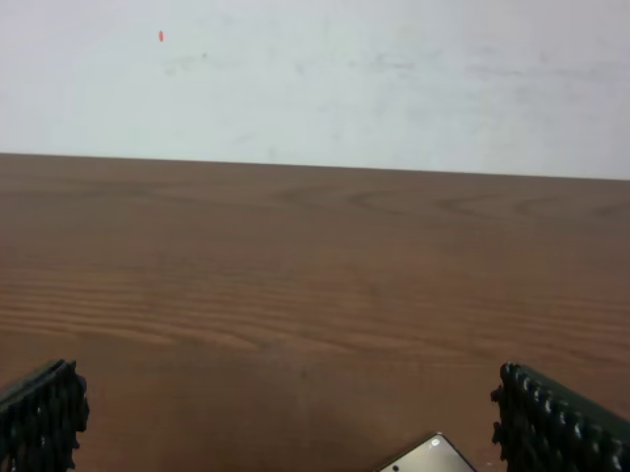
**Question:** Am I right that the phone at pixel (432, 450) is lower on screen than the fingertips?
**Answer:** yes

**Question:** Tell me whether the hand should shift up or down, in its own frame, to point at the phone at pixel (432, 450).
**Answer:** down

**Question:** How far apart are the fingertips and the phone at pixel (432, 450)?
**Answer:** 0.191 m

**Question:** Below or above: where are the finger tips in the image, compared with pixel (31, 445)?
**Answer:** above

